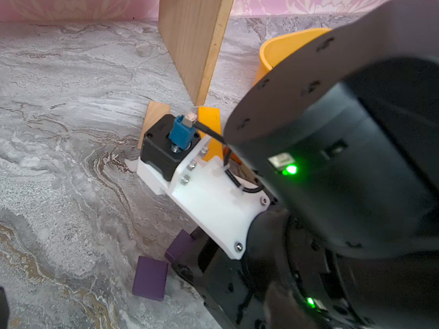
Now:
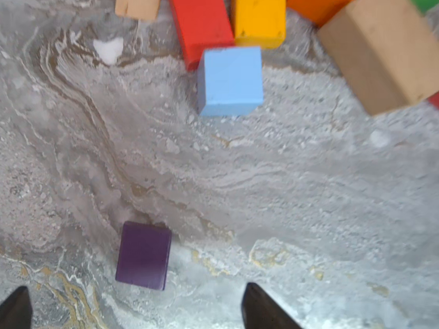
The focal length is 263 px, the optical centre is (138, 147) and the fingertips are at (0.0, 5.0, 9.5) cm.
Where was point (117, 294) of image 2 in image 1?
[130, 311]
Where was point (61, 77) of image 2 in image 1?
[105, 175]
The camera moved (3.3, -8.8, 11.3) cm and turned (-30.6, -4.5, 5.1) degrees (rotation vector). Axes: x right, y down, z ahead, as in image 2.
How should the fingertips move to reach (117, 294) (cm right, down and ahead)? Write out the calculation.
Match in image 1: (130, 311)
Lens distortion: small
Corrected for the turn = (130, 311) rotated by (30.6, 4.5, -5.1) degrees = (157, 153)
Shift in y = 153 - 294 = -141 px
Pixels from centre = 153 - 147 = 6 px
Depth = (focal length * move down - pixels from centre * move ahead) / shift = (263 * (-8.8) - 6 * 11.3) / (-141) = (-2314.4 - 67.8) / (-141) = -2382.2 / (-141) = 16.9 cm
Right of the camera ≈ -1.3 cm
Down from the camera ≈ 8.9 cm
Offset = (right, down, depth) - fingertips = (-1.3, 8.9, 16.9) - (0.0, 5.0, 9.5) = (-1.3, 3.9, 7.4) cm
Would closing now pinch that exact spot? no
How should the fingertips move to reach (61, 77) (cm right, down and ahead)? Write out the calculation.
Match in image 1: (105, 175)
Lens distortion: small
Corrected for the turn = (105, 175) rotated by (30.6, 4.5, -5.1) degrees = (120, 30)
Shift in x = 120 - 61 = 59 px
Pixels from centre = 120 - 138 = -18 px
Depth = (focal length * move right - pixels from centre * move ahead) / shift = (263 * 3.3 - (-18) * 11.3) / 59 = (867.9 - (-203.4)) / 59 = 1071.3 / 59 = 18.2 cm
Right of the camera ≈ -5.3 cm
Down from the camera ≈ -4.5 cm
Offset = (right, down, depth) - fingertips = (-5.3, -4.5, 18.2) - (0.0, 5.0, 9.5) = (-5.3, -9.5, 8.7) cm
Would closing now pinch that exact spot? no
